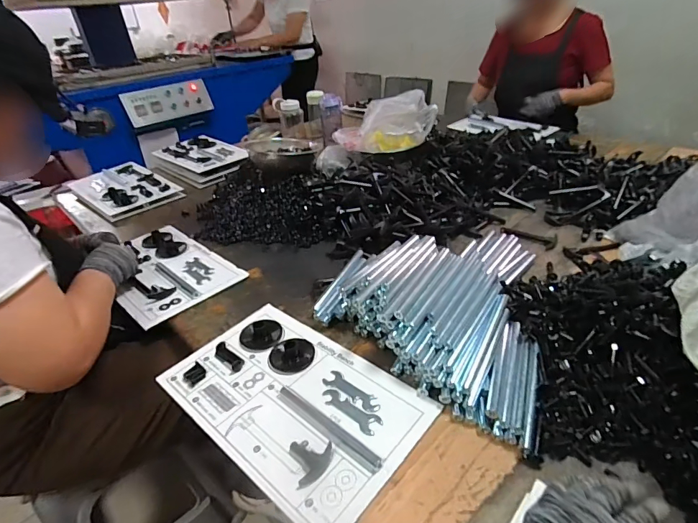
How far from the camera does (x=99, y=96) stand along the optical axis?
2.069 m

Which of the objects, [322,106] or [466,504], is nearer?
[466,504]

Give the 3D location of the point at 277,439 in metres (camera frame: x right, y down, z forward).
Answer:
(-0.092, 0.229, 0.515)

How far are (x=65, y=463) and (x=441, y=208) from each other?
91.3cm

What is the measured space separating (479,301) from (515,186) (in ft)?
2.025

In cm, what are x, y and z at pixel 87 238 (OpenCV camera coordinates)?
(-58.0, -5.0, 88.7)

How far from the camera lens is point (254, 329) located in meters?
0.683

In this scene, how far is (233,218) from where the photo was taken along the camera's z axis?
1.032 metres

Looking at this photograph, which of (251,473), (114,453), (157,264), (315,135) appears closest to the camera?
(251,473)

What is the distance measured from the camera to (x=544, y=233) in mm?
964

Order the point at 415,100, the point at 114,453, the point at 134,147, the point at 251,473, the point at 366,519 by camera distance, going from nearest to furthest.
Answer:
the point at 366,519 → the point at 251,473 → the point at 114,453 → the point at 415,100 → the point at 134,147

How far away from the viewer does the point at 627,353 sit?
52.8cm

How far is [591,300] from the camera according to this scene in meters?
0.586

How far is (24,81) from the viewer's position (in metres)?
0.648

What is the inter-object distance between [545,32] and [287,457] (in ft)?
6.729

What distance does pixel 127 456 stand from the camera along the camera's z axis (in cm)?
70.6

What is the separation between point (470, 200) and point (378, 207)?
0.277 meters

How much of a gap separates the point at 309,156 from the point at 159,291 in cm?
53.5

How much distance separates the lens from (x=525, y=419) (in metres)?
0.493

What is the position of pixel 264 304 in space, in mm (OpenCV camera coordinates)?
(-161, 83, 765)

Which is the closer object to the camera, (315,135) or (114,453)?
(114,453)

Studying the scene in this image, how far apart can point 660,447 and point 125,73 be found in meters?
2.852

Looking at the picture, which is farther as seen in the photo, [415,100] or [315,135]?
[315,135]
